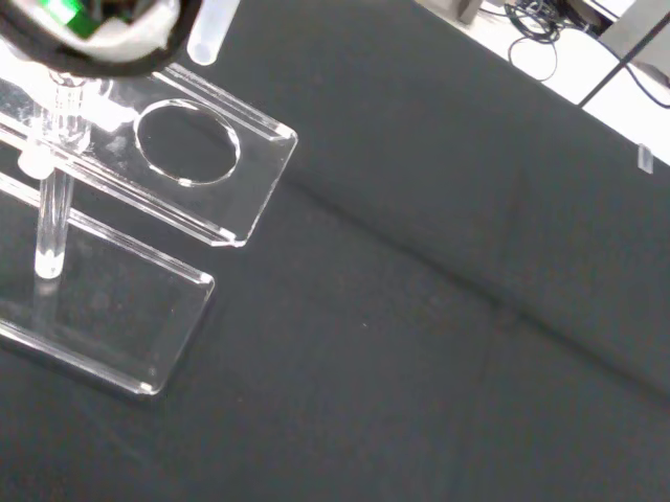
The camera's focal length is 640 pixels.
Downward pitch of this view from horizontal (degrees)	52
